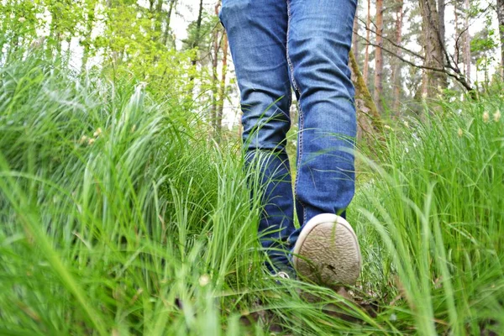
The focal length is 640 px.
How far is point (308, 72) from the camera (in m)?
1.170
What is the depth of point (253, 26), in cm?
127.7
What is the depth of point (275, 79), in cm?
126.7
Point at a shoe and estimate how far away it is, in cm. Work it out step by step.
Position in the image: (328, 252)
Endpoints: (317, 215), (338, 286)
Size in the image = √((338 - 317)² + (286 - 215)²) = 74 px
Actual size ≈ 12.0 cm
Depth = focal length · actual size / size in the image = 640 · 12.0 / 74 = 103.8 cm
